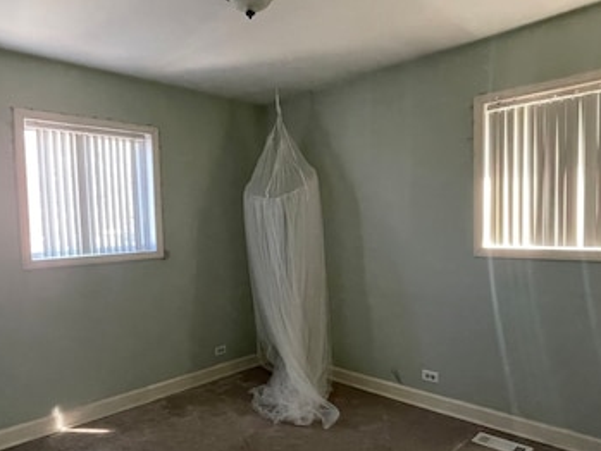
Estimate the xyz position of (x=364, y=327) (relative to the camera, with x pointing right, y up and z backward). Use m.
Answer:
(0.47, -0.80, -3.34)

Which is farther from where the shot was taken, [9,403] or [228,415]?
[228,415]

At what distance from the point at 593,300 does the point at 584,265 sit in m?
0.19

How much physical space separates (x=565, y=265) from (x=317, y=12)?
190cm

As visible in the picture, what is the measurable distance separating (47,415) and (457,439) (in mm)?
2523

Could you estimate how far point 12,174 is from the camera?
249 centimetres

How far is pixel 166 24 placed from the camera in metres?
2.28

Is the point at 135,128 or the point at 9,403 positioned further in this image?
the point at 135,128

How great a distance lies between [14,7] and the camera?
2.00 metres

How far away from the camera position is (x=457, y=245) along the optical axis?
287 cm

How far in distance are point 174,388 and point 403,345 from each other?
1765mm

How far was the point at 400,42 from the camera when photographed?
271cm

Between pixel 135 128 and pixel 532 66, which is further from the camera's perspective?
pixel 135 128

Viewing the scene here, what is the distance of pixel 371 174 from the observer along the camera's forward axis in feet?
10.7

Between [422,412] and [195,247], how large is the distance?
6.79ft

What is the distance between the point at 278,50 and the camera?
2.70 metres

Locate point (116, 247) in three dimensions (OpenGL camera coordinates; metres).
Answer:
(-1.34, -0.16, -3.02)

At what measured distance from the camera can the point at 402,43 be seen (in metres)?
2.74

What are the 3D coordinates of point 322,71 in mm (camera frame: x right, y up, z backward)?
(136, 1073, -3131)

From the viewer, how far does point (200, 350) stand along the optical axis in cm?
346

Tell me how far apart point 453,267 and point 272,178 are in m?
1.38
